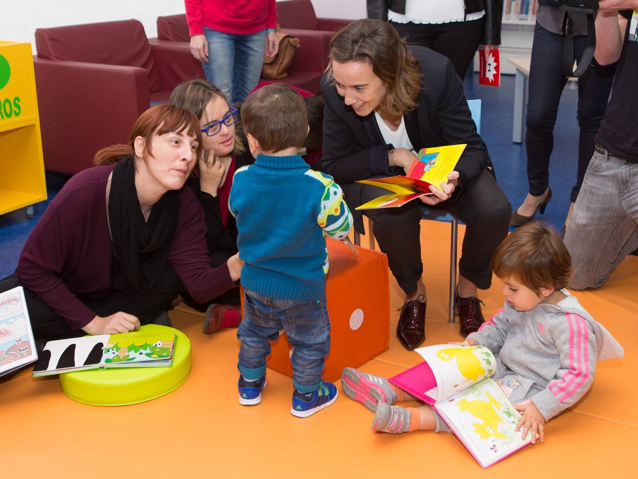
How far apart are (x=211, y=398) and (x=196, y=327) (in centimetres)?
43

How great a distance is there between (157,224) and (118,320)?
315mm

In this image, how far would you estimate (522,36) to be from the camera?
665cm

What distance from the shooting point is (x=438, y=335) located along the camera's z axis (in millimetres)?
2213

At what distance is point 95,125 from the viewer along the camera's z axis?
11.6 ft

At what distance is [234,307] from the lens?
2.29 meters

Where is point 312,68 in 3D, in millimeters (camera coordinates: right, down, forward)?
(-45, -1155, 4606)

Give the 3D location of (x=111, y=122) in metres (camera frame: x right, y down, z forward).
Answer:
(-1.05, -0.59, 3.46)

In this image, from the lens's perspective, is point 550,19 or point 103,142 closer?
point 550,19

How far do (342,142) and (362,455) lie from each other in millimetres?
1028

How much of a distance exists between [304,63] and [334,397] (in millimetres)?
3178

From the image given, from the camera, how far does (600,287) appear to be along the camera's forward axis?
8.06 ft

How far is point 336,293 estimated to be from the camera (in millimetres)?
1881

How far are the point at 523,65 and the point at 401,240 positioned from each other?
266 centimetres

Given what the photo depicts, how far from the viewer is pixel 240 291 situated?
216 cm

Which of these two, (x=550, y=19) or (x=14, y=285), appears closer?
(x=14, y=285)

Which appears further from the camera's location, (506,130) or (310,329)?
(506,130)

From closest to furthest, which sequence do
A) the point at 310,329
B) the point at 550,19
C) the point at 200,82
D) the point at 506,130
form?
the point at 310,329
the point at 200,82
the point at 550,19
the point at 506,130

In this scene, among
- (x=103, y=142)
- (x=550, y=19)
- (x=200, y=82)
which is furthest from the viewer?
(x=103, y=142)

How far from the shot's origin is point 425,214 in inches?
85.3

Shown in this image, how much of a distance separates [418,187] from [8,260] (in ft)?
5.95

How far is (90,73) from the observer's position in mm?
3458

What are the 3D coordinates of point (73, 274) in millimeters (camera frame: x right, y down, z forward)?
(-735, 104, 2036)
